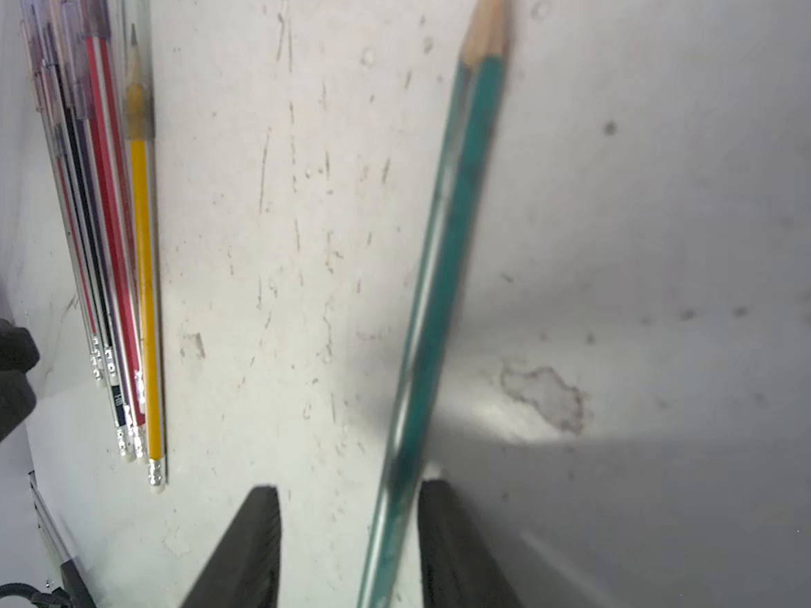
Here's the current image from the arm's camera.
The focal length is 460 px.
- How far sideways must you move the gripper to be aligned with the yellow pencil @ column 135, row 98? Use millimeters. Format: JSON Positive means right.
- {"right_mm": -76}
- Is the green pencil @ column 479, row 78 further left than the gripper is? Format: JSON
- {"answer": false}
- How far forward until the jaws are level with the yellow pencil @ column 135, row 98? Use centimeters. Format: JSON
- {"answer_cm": 10.6}
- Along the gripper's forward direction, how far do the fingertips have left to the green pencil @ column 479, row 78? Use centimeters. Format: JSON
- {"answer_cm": 1.4}
